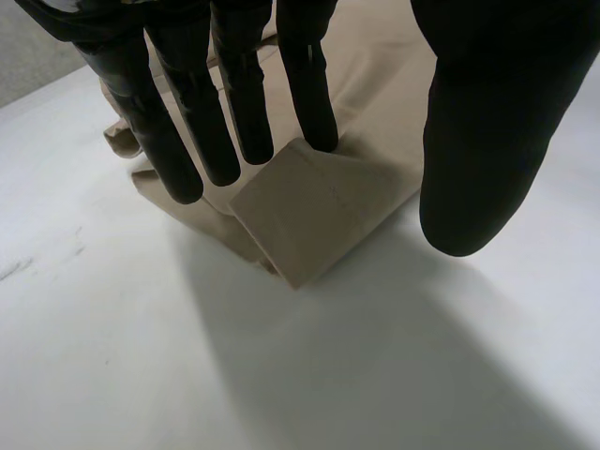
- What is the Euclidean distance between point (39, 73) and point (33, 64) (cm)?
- 1.6cm
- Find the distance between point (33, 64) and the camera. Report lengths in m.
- 0.619m
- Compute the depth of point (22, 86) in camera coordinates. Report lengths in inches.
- 24.8in
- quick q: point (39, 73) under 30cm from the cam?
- No
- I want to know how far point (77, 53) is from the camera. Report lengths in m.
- 0.636m
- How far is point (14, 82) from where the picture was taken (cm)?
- 62.2cm
